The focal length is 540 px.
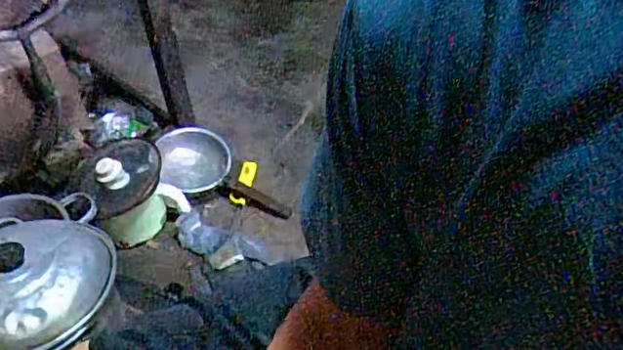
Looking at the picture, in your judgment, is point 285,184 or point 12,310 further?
point 285,184

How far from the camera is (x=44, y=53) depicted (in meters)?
1.223

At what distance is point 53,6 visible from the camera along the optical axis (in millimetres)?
1184

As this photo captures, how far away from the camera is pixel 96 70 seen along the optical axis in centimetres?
149.5

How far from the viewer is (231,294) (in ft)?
3.240

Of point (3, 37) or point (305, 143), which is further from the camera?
point (305, 143)

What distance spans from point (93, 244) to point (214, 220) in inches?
17.38

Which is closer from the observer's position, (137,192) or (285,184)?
(137,192)

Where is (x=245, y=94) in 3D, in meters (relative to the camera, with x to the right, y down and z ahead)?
(-0.196, -0.240, 1.615)

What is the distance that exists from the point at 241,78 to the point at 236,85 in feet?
0.085

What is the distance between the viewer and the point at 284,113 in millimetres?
1479

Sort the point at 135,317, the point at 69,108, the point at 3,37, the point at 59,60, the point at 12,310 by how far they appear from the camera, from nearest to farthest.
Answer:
the point at 12,310 < the point at 135,317 < the point at 3,37 < the point at 59,60 < the point at 69,108

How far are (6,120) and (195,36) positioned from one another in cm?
50.3

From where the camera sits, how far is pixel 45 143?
1179 millimetres

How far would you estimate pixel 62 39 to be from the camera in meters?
1.341

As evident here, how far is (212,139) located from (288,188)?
0.247 meters

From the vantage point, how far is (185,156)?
1.377m

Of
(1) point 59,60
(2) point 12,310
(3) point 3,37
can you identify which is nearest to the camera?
(2) point 12,310

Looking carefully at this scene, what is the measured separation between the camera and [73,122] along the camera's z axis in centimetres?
146.0

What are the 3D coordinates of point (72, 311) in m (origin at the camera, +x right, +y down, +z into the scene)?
(-0.323, 0.185, 0.735)

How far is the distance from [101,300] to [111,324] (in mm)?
36

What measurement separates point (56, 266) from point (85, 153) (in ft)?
1.663

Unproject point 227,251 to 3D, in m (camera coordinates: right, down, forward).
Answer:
(-0.184, 0.167, 1.178)
